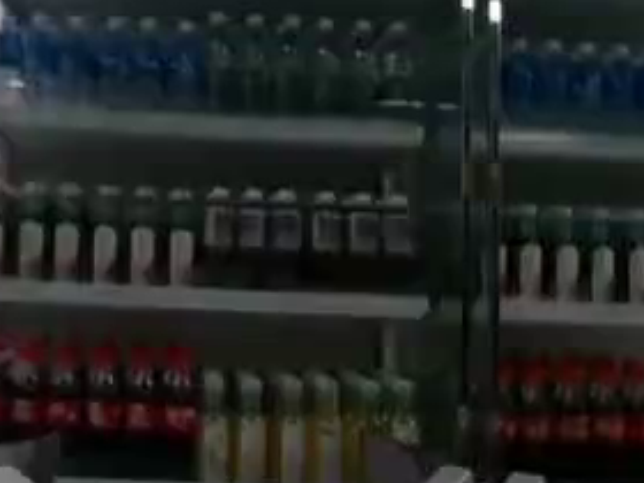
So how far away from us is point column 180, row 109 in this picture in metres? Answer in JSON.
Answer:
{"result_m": 1.53}
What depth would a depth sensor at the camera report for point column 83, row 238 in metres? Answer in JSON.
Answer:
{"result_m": 1.41}
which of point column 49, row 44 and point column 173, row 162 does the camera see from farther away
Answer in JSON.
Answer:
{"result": "point column 173, row 162"}
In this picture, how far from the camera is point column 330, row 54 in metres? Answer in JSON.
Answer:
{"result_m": 1.60}
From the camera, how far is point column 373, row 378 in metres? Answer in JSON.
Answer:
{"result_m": 1.53}
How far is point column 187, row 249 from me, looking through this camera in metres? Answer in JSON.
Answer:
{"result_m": 1.44}
